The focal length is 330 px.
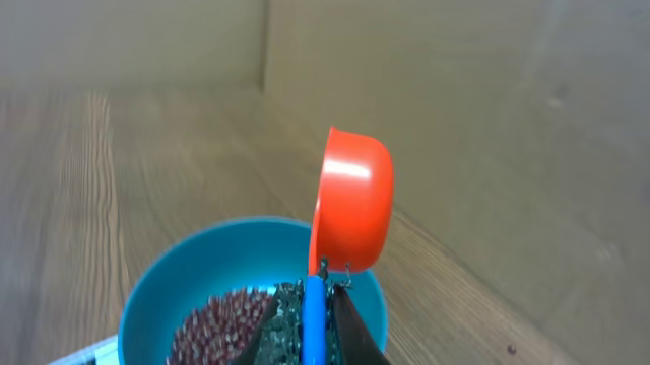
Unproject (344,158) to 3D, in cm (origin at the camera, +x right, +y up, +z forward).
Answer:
(0.9, 0.9, 12.9)

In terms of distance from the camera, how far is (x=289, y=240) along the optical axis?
28.9 centimetres

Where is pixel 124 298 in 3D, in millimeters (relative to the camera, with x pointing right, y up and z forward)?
(-193, -115, 319)

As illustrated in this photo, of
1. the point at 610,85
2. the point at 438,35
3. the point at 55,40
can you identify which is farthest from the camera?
the point at 55,40

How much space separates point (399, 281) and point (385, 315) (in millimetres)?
182

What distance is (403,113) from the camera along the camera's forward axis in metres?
0.47

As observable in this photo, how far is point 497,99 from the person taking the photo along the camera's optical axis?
0.35 m

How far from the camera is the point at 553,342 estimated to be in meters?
0.34

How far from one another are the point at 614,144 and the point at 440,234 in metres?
0.22

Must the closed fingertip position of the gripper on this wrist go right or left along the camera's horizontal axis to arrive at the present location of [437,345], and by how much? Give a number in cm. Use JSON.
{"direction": "right", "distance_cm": 11.3}

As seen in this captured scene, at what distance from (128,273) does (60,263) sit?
0.07 meters

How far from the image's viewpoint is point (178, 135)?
0.63 meters

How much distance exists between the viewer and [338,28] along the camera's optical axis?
1.878 ft

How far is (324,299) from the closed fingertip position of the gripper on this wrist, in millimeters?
14

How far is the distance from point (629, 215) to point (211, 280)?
356 mm

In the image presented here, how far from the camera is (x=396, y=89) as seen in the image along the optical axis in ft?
1.57

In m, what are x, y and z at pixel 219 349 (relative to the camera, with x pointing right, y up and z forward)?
(-0.075, -0.124, 0.241)

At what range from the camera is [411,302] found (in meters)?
0.36

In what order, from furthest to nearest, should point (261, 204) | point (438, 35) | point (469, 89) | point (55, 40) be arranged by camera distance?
1. point (55, 40)
2. point (261, 204)
3. point (438, 35)
4. point (469, 89)

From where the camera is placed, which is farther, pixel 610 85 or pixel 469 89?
pixel 469 89

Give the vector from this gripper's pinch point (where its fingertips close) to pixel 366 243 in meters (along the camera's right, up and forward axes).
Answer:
(0.017, 0.011, 0.031)

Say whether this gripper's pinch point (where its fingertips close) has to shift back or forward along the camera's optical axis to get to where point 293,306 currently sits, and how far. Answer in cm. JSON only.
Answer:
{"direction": "back", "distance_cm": 1.9}

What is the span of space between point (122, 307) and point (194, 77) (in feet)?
2.29

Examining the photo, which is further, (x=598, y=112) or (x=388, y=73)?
(x=388, y=73)

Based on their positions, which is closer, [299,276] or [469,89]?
[299,276]

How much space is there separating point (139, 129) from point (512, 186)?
63.1cm

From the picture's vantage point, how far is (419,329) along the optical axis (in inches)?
13.21
